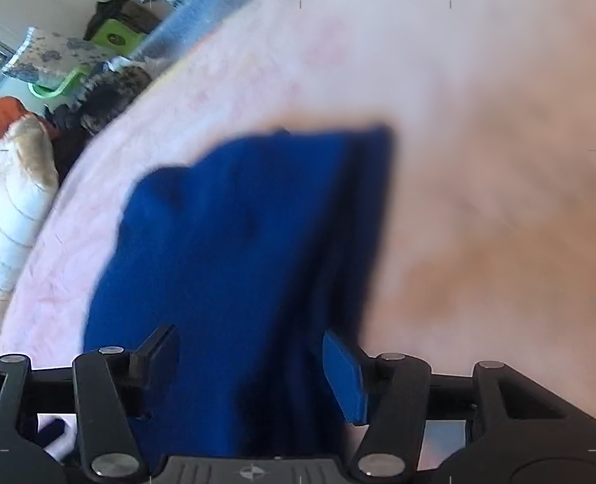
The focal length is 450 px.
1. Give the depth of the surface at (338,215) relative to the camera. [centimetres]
20.5 cm
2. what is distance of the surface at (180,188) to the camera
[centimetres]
30.5 cm
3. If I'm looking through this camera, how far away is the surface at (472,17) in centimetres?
22.0 cm
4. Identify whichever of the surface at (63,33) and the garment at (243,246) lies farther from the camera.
the surface at (63,33)
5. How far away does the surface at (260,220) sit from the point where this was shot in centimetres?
22.9 cm
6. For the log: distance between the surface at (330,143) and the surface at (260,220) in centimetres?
5.4 cm
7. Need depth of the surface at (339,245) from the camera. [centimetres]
20.0 cm
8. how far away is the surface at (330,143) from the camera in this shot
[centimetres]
23.3 cm
